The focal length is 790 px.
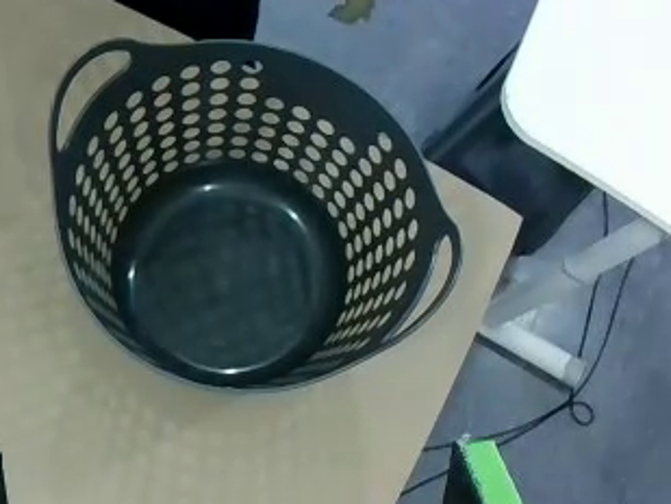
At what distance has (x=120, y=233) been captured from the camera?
0.653 m

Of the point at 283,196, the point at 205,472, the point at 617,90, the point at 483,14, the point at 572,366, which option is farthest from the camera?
the point at 483,14

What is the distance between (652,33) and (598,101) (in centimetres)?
14.3

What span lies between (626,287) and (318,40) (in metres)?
0.942

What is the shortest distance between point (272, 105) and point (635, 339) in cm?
145.9

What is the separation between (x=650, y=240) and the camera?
1047mm

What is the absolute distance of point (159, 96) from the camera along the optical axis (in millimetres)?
550

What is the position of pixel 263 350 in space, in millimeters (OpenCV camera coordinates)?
(-61, 85, 673)

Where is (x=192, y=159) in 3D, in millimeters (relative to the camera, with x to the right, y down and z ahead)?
(-121, -79, 657)

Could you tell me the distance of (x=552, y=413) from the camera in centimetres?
170.8

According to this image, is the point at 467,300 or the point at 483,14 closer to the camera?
the point at 467,300

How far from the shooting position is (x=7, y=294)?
2.118 feet

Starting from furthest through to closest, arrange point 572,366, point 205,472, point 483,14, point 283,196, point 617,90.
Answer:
point 483,14
point 572,366
point 617,90
point 283,196
point 205,472

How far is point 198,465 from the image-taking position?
2.102 ft

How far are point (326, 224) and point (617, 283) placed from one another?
1.331 m

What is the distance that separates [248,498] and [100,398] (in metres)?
0.153

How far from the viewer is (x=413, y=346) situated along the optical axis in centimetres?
71.1

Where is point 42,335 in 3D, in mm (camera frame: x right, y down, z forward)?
(-252, 73, 642)

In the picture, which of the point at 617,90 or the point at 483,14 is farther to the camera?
the point at 483,14

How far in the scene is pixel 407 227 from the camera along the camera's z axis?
0.573 metres

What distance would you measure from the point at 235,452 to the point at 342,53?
1.320 meters

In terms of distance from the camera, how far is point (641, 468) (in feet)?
5.622

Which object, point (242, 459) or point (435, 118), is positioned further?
point (435, 118)
